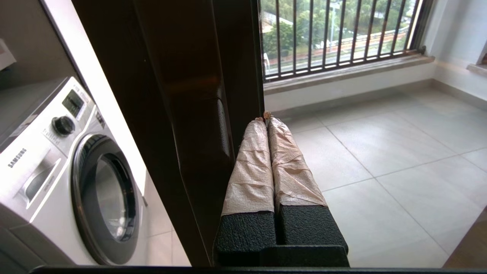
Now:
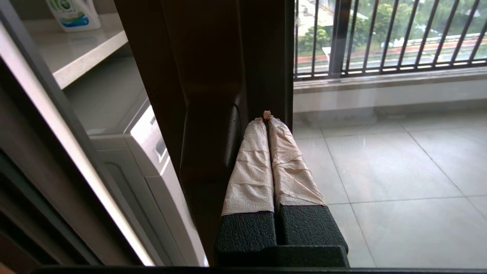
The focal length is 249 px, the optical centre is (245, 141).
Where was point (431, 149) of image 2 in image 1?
[346, 140]
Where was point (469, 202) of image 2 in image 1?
[378, 182]
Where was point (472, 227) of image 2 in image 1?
[381, 204]
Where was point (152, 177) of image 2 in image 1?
[19, 227]
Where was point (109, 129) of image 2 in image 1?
out of view
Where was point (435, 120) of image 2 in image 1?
[348, 113]
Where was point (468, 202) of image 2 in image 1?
[377, 182]
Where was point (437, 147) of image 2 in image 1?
[351, 137]
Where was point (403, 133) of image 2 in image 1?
[321, 128]
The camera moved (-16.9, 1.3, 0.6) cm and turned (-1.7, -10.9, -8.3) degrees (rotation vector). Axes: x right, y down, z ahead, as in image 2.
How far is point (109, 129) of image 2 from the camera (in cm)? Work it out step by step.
Same point in image 1: out of view, so can't triangulate
Depth by eye ≈ 55.5 cm
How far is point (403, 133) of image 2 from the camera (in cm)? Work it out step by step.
Same point in image 1: (321, 128)
Lens distortion: small
Corrected for the turn = (321, 128) rotated by (1.7, 10.9, 8.3) degrees = (378, 135)
Disparity in x = 378 − 403 = -25 px
Pixels from centre = 378 − 245 = 133 px
Depth = (focal length × move right − pixels from centre × move ahead) ÷ disparity = (249 × (-16.9) − 133 × 0.6) ÷ (-25) = (-4208.1 − 79.8) ÷ (-25) = -4287.9 ÷ (-25) = 171.5 cm
